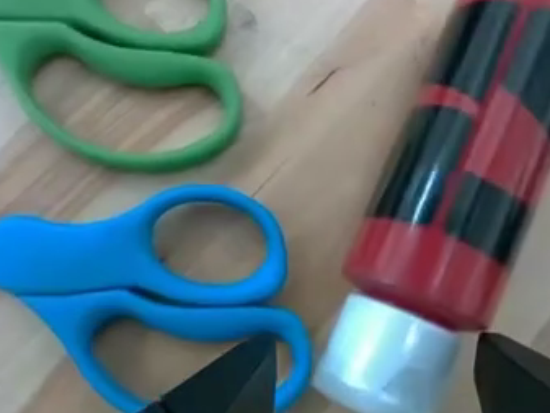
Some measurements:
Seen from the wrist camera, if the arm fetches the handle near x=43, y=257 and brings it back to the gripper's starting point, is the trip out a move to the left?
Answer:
yes
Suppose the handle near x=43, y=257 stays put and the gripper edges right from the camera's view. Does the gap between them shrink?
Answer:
no
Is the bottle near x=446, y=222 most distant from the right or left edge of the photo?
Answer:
left
